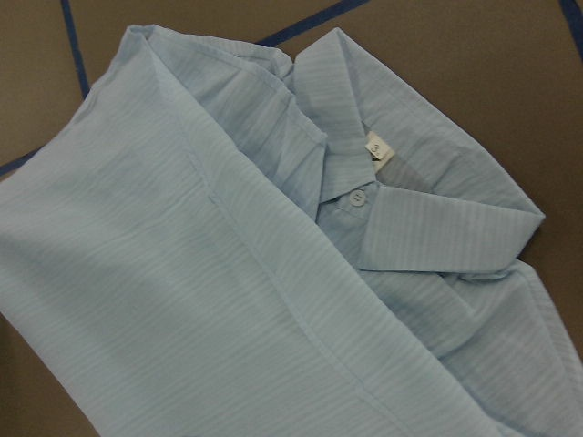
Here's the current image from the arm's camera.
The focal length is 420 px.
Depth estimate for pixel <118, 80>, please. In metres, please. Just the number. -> 0.381
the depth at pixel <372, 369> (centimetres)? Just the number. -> 27.3
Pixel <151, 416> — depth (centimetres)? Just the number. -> 32.3
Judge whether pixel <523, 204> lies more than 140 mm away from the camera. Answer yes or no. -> yes
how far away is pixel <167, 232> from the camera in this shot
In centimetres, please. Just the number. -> 33.4
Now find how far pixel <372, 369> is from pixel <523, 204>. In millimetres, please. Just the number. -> 145
